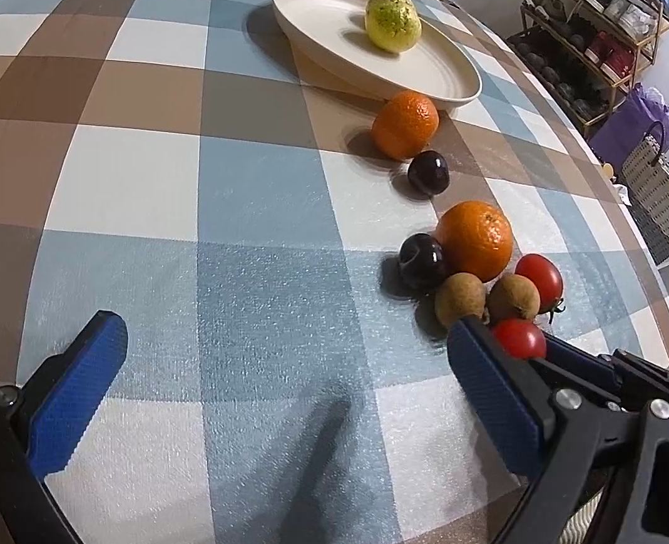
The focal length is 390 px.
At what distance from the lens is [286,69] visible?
0.788ft

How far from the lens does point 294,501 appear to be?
118 millimetres

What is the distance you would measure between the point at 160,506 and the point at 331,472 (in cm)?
6.0

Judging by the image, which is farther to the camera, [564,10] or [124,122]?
[564,10]

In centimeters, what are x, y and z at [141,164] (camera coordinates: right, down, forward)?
(-8.9, -4.8, 15.7)

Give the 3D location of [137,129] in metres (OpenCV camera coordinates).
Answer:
(-0.099, -0.069, 0.165)

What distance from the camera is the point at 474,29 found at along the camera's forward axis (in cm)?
51.8

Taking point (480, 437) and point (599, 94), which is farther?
point (599, 94)

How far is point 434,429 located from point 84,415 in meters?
0.13

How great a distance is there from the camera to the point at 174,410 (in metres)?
0.12

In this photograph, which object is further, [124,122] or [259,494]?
[124,122]

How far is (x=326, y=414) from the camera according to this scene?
0.14 metres

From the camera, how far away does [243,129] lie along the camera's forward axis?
0.19m

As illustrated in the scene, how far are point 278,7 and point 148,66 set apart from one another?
11.0 cm

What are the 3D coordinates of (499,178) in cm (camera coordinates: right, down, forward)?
(13.0, -6.7, 27.4)

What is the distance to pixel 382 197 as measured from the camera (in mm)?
208

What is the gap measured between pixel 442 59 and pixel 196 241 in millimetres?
321

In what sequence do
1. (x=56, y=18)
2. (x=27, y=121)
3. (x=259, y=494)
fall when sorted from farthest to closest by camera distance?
(x=56, y=18) > (x=27, y=121) > (x=259, y=494)

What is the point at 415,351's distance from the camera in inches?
6.58

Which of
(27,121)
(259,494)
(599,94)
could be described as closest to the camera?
(259,494)

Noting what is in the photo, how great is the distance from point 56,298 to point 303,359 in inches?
3.79

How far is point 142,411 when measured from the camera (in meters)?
0.11

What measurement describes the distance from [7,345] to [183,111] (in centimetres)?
14.9
